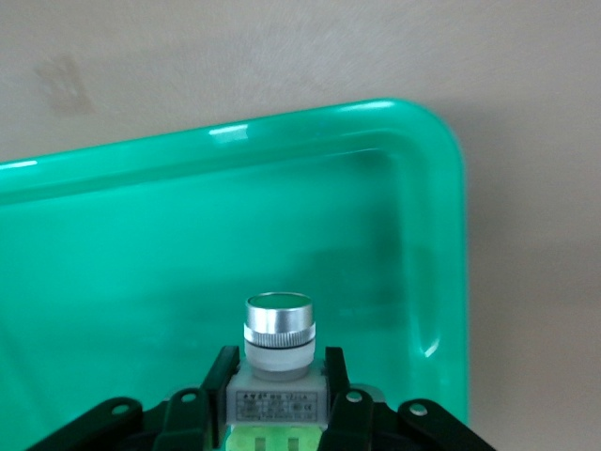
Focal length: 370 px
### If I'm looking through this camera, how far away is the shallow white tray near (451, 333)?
I can't tell, because I don't see any shallow white tray.

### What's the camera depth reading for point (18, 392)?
It's roughly 25.5 centimeters from the lens.

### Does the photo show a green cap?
yes

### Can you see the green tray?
yes

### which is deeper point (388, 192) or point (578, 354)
Point (578, 354) is more distant.

